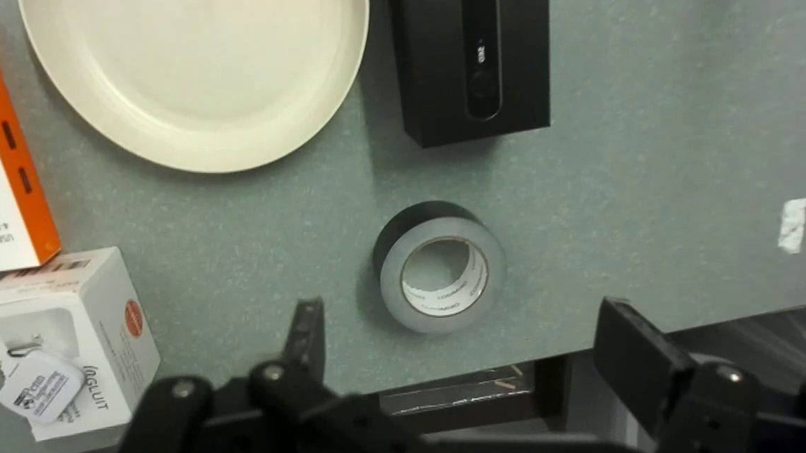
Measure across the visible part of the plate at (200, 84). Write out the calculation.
Real span ≈ 22.8 cm
Edge pixels: (55, 86), (351, 86)
Apparent span = 351 − 55 = 296 px
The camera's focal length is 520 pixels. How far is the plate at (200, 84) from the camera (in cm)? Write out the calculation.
Depth = focal length × real span ÷ apparent span = 520 × 22.8 ÷ 296 = 40.1 cm
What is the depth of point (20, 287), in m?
0.420
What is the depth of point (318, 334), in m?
0.139
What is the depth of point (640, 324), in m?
0.137
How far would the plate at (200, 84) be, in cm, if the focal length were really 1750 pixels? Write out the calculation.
Depth = focal length × real span ÷ apparent span = 1750 × 22.8 ÷ 296 = 134.8 cm
